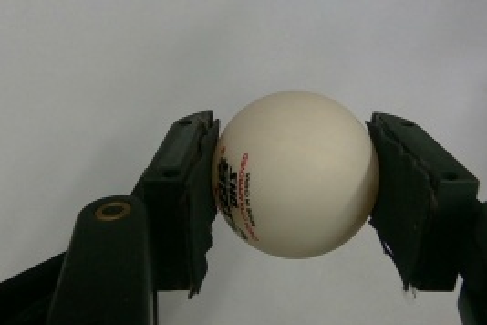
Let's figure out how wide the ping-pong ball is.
33 mm
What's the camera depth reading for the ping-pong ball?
73 mm
